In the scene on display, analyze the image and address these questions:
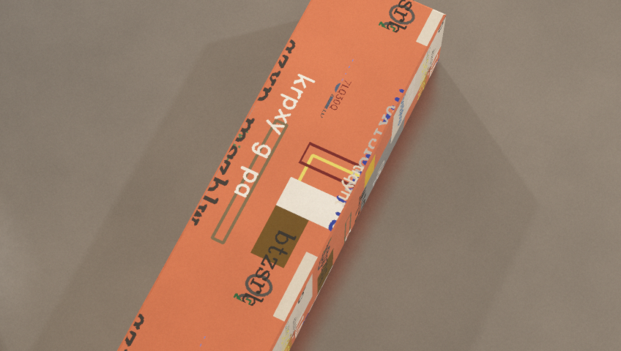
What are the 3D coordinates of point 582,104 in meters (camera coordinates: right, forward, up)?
(0.104, 0.648, 0.027)

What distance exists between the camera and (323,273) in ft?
2.00

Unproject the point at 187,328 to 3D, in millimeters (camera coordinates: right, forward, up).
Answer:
(-41, 575, -52)

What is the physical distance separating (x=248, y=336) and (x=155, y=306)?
3.3 centimetres

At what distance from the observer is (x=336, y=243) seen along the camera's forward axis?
1.991ft

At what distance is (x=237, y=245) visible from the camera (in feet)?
1.92

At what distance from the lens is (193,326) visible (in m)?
0.57

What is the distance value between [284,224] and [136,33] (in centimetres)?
11.7

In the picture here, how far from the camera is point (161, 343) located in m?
0.57

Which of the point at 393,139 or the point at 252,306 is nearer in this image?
the point at 252,306

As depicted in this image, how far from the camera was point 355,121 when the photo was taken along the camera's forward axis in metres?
0.60

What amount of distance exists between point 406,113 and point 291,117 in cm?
5.2

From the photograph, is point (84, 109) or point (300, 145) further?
point (84, 109)

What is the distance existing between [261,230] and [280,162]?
26 millimetres

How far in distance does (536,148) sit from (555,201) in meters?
0.02

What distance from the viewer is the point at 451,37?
65.9 cm

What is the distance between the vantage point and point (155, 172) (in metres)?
0.64

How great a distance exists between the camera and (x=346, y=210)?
59.5 cm

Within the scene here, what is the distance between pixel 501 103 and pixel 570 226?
0.180ft

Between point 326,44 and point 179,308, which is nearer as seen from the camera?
point 179,308

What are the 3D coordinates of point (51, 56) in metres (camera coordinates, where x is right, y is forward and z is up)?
(-0.100, 0.656, 0.046)
